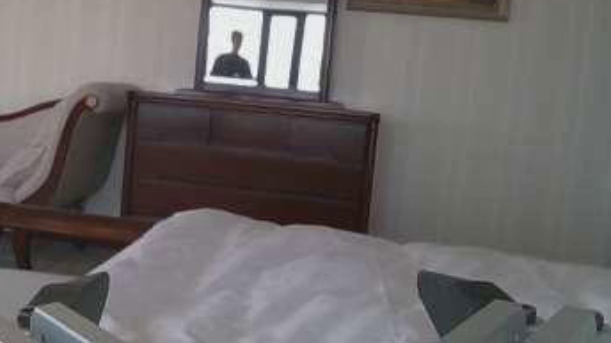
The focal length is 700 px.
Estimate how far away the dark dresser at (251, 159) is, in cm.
317.3
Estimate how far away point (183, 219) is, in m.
1.558
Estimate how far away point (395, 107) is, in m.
3.540
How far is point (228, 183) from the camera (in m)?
3.190
